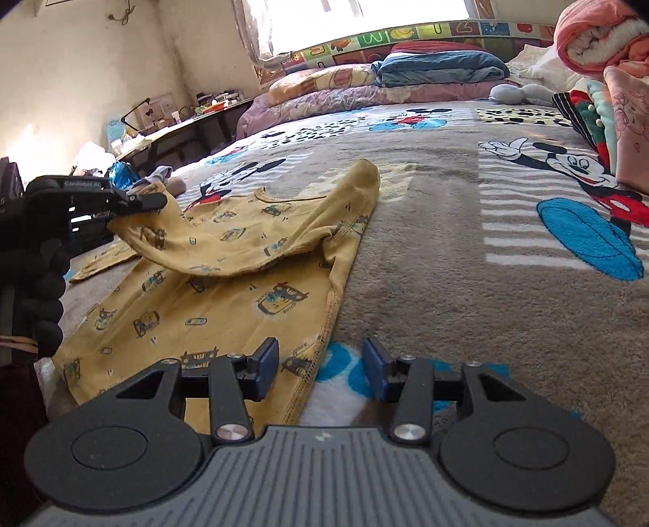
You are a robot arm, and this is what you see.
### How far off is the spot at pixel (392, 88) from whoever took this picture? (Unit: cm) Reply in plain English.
From the viewpoint of this photo, the spot at pixel (392, 88) is 105.3 cm away.

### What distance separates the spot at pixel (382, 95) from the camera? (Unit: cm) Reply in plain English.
Relative to the camera, the spot at pixel (382, 95) sits at a depth of 107.0 cm.

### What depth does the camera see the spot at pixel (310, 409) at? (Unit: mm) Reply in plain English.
The camera is separated from the spot at pixel (310, 409) by 134 mm.

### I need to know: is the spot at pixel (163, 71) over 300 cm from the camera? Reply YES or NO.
NO

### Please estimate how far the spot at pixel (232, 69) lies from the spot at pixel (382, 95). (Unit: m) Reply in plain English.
The distance from the spot at pixel (232, 69) to the spot at pixel (382, 95) is 1.328 m.

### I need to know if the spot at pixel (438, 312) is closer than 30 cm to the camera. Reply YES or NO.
YES

